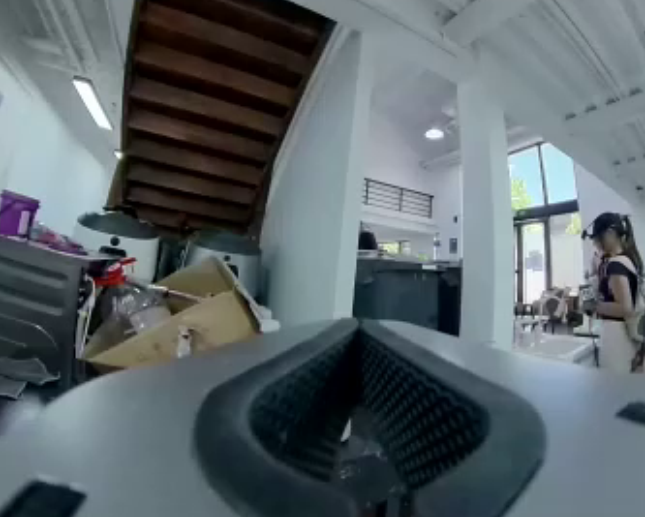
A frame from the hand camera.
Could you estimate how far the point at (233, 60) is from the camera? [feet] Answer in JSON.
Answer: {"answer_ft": 5.4}
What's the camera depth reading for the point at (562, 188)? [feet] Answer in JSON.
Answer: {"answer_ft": 17.2}
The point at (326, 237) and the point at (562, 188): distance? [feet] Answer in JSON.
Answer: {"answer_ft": 22.0}
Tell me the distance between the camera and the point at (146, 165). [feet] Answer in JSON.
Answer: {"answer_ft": 7.5}
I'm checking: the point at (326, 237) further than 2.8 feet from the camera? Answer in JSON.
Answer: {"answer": true}
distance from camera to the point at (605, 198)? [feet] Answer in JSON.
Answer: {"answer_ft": 13.9}
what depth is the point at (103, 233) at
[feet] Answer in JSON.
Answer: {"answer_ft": 4.8}
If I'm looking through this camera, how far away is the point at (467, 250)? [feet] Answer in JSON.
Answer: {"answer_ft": 5.3}
